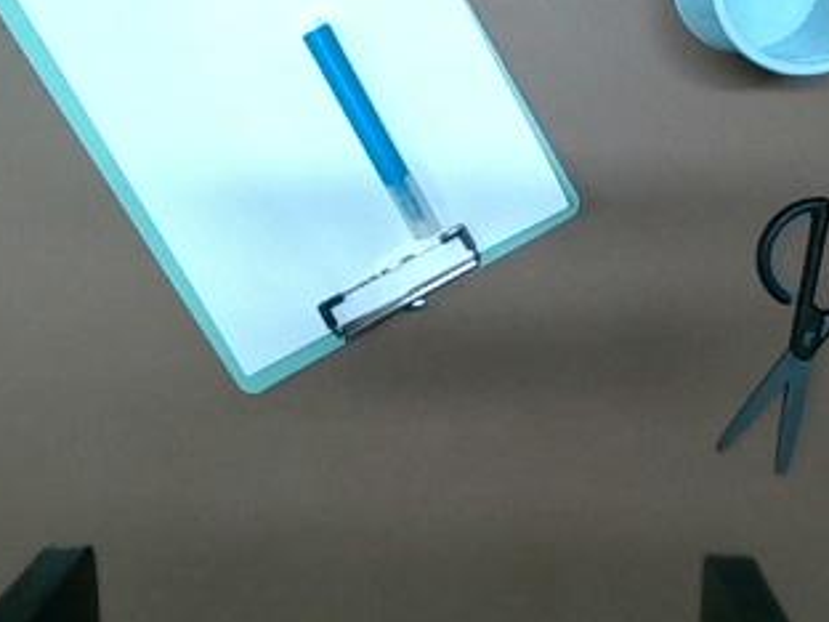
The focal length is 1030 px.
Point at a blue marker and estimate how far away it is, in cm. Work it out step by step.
Position in the image: (325, 49)
Edge pixels: (315, 31), (429, 235)
Size in pixels = √((429 - 315)² + (235 - 31)²) = 234 px
Real size ≈ 12.7 cm
Depth = focal length · real size / size in pixels = 1030 · 12.7 / 234 = 55.9 cm
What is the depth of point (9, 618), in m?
0.127
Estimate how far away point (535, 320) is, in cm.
58.7
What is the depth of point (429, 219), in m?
0.573
